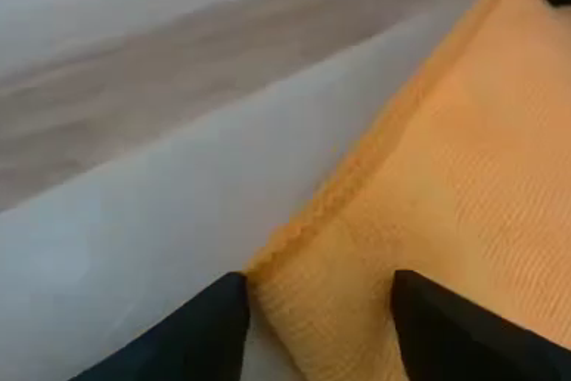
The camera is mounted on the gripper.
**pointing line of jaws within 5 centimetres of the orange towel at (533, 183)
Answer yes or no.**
No.

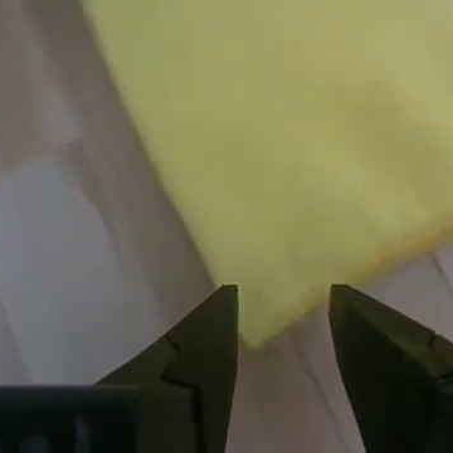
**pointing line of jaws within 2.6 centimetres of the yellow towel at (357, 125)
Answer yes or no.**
No.

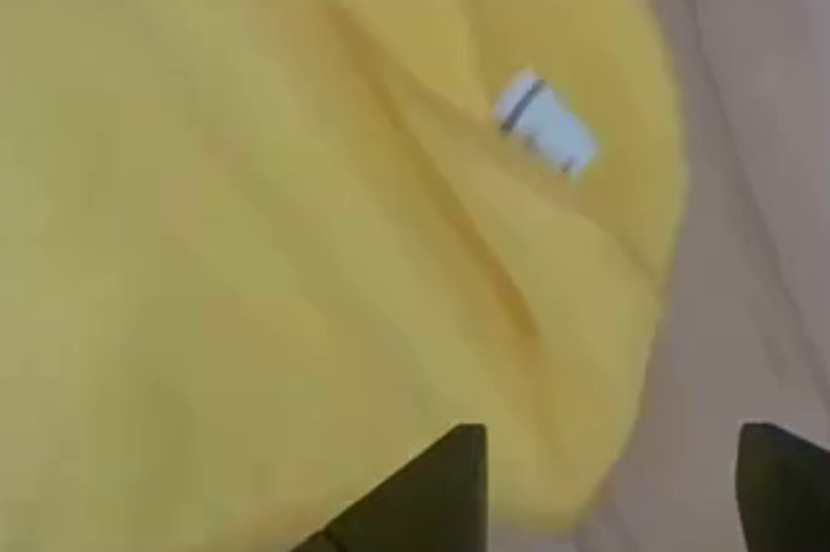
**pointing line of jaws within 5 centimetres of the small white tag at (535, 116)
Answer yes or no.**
Yes.

